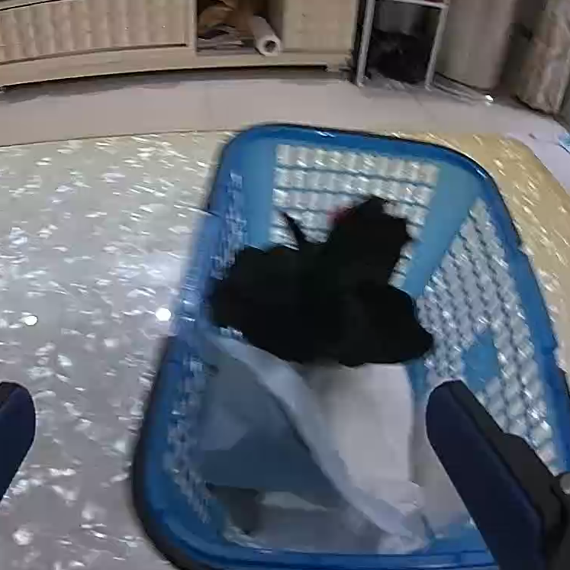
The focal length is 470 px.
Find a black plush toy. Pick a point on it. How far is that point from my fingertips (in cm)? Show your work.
Where the fingertips would meet: at (235, 377), depth ~ 12.9 cm
Black plush toy: at (315, 303), depth ~ 19.4 cm
Forward = object depth - fingertip depth = 19.4 - 12.9 = 6.5 cm
Right of the fingertips ~ 3.4 cm
Down from the fingertips ~ -1.3 cm
Total distance = sqrt(forward**2 + right**2 + down**2) = sqrt(6.5**2 + 3.4**2 + (-1.3)**2) = 7.4 cm
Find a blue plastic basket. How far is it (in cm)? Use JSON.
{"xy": [468, 275], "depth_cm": 28.3}
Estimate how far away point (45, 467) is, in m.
0.266
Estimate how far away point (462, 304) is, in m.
0.285
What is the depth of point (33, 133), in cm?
137.6
